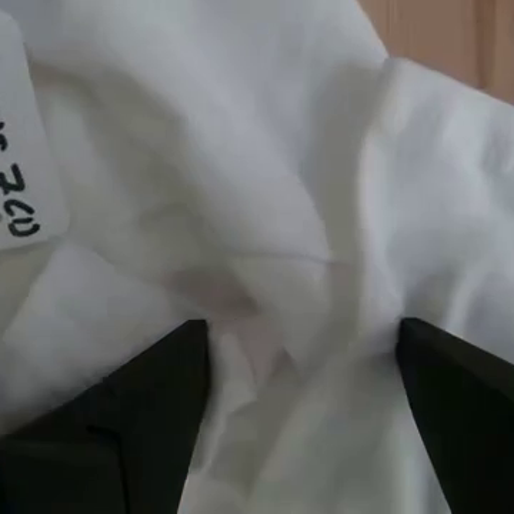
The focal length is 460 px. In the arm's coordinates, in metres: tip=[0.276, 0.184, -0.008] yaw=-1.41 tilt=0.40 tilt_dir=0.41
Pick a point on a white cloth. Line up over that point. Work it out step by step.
White cloth: pixel (316, 194)
Spot straight below the gripper: (310, 337)
Gap right in the image: about 0.001 m
Gap up in the image: about 0.033 m
Image right, in the arm's axes = (cos(yaw), sin(yaw)) = (cos(-1.41), sin(-1.41)) = (0.160, -0.987)
Image up, in the arm's axes = (-sin(yaw), cos(yaw)) = (0.987, 0.160)
Move = gap right * image right + gap up * image up = 0.001 * (0.160, -0.987) + 0.033 * (0.987, 0.160) = (0.033, 0.004) m
Goal = tip + move = (0.276, 0.184) + (0.033, 0.004) = (0.309, 0.188) m
Length of the move = sqrt(0.033^2 + 0.004^2) = 0.033 m
Lined up before moving (within 0.02 m)? 0.033 >= 0.02, so no
